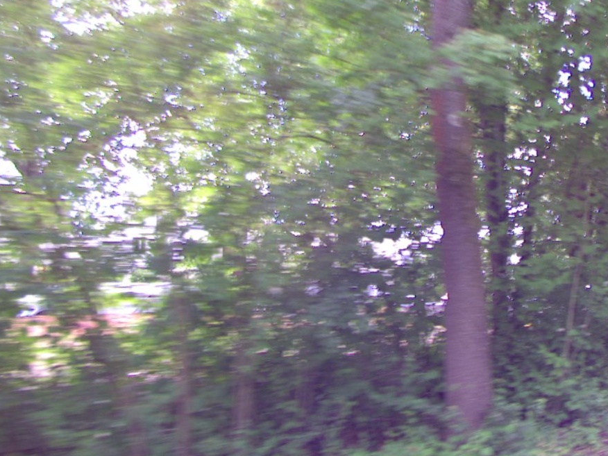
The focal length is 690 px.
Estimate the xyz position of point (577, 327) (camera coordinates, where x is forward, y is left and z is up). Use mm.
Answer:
(5632, -2343, -812)

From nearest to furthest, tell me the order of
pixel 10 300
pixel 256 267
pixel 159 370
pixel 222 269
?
pixel 10 300 → pixel 222 269 → pixel 256 267 → pixel 159 370

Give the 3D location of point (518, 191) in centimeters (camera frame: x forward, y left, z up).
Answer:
(683, -218, 36)

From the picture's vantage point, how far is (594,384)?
20.7 ft

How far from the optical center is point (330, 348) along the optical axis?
203 inches

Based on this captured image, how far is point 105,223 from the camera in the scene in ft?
16.2

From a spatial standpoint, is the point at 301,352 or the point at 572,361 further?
the point at 572,361

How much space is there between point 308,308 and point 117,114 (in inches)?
67.8

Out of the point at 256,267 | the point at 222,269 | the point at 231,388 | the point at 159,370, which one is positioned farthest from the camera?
the point at 231,388

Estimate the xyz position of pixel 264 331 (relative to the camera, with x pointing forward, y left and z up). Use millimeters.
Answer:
(4944, 274, -711)

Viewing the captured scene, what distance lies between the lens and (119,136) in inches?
211

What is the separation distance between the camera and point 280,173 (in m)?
5.10

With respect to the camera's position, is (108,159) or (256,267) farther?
(256,267)

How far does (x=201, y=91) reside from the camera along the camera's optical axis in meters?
3.96

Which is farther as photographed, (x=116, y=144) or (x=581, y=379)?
(x=581, y=379)

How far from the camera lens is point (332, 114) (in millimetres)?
4735

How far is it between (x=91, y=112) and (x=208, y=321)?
1.62 m

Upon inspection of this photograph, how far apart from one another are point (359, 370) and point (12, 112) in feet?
10.1

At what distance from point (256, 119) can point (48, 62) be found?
2.46 metres

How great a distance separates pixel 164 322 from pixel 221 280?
49 cm

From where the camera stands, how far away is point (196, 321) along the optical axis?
15.6 feet

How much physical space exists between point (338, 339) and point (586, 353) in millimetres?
2504

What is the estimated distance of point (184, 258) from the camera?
420 cm
